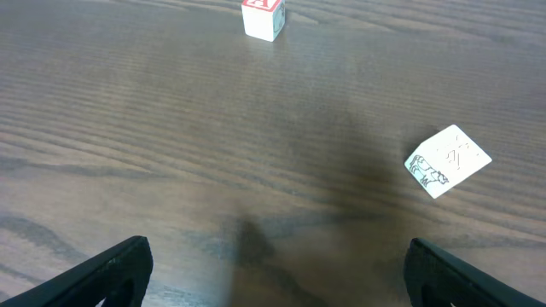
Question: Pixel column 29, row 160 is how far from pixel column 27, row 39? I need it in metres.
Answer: approximately 0.145 metres

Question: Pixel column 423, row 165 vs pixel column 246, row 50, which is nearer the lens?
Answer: pixel column 423, row 165

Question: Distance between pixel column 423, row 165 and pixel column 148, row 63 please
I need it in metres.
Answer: approximately 0.240 metres

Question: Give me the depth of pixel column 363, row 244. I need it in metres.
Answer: approximately 0.173 metres

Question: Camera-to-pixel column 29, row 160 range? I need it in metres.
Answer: approximately 0.206 metres

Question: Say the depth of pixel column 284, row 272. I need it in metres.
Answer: approximately 0.167 metres

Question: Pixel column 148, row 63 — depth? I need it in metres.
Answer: approximately 0.251 metres

